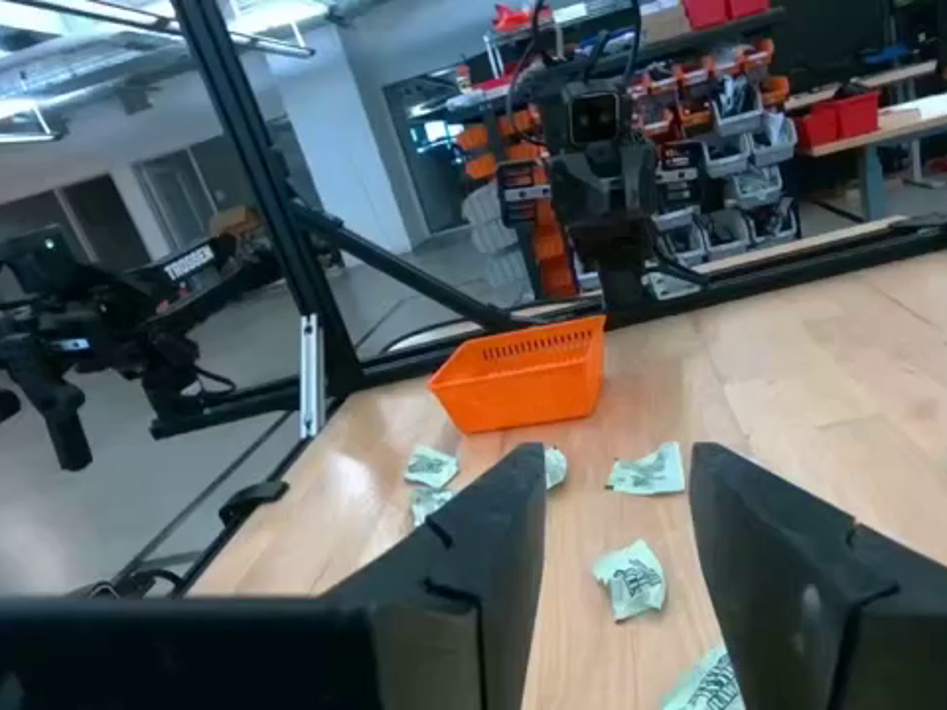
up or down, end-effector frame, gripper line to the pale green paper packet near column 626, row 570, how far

17.5 cm down

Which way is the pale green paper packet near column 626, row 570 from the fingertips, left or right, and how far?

2.8 cm right

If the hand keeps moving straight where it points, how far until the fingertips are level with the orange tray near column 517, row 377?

About 40.5 cm

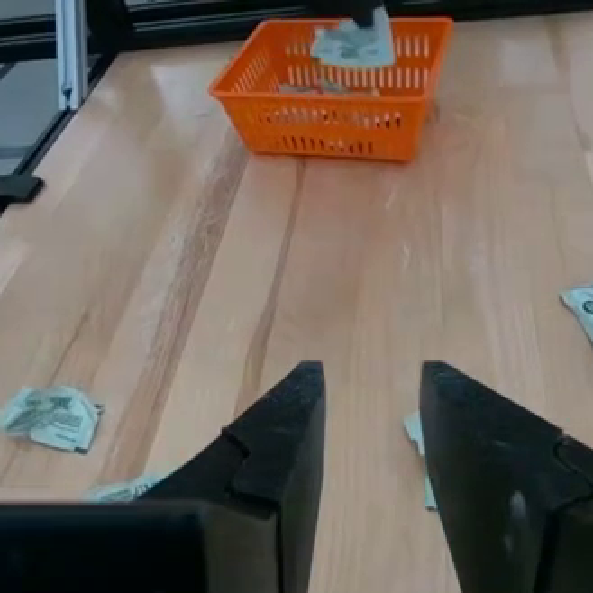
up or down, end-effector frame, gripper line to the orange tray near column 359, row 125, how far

2.1 cm up

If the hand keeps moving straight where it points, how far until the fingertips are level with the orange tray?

About 30.5 cm

